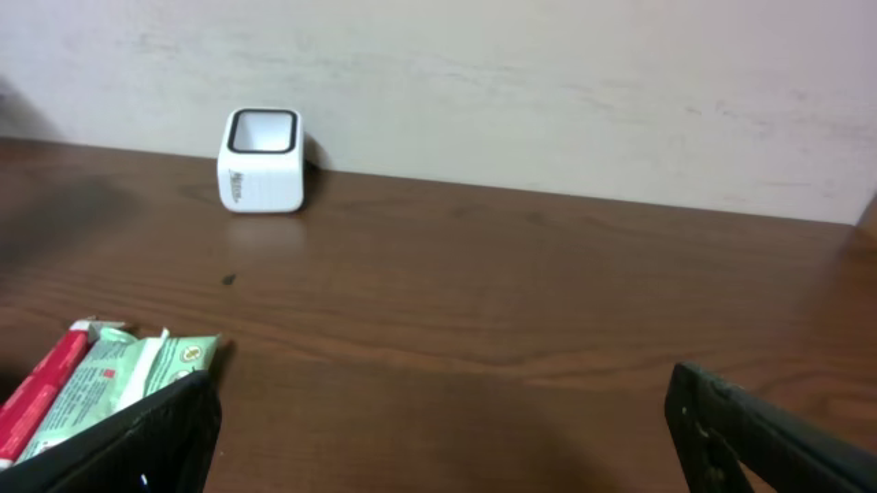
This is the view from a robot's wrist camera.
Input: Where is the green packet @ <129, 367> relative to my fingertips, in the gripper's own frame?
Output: left by 0.186 m, down by 0.107 m and forward by 0.139 m
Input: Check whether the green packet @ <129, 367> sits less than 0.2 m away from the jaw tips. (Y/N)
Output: N
